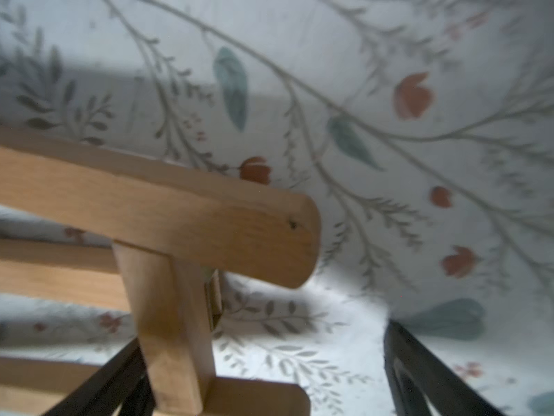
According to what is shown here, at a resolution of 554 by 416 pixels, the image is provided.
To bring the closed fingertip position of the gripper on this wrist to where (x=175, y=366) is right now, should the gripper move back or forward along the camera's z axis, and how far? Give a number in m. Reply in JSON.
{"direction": "back", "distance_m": 0.020}

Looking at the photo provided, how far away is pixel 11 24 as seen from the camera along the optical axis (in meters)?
0.081

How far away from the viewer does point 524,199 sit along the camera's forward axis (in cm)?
7.1

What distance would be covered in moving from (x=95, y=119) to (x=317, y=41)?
8.3cm

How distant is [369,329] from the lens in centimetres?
9.7

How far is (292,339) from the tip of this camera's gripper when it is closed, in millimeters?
13

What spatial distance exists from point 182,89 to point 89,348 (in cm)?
14.4

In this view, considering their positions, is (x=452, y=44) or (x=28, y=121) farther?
(x=28, y=121)

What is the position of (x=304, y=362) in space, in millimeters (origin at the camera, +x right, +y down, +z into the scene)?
(13, 67, 109)

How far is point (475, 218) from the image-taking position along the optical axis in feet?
0.248

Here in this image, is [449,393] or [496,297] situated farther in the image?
[496,297]

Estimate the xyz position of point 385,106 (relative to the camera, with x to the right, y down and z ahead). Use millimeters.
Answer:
(33, -28, 70)

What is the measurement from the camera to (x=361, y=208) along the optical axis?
8.1 centimetres

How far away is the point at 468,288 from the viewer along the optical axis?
3.30 inches

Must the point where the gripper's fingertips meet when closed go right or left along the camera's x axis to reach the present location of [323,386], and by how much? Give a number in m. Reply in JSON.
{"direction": "right", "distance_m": 0.021}

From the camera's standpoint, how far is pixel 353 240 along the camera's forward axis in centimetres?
8.5

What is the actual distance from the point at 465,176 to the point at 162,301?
0.098 metres

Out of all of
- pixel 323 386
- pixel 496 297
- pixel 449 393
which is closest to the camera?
pixel 449 393

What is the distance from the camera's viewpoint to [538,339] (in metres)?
0.086

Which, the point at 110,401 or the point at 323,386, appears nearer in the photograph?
the point at 110,401

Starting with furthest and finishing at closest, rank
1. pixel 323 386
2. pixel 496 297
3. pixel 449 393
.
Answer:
pixel 323 386 → pixel 496 297 → pixel 449 393

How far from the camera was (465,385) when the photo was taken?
0.063 meters

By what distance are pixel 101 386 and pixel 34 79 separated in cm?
10.1

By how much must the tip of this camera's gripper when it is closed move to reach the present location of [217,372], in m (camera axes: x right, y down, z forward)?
(-0.032, 0.030, 0.026)

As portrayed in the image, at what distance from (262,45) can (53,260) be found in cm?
10.9

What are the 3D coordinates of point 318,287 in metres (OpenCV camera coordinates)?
(0.017, 0.030, 0.094)

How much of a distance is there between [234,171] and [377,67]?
2.12 inches
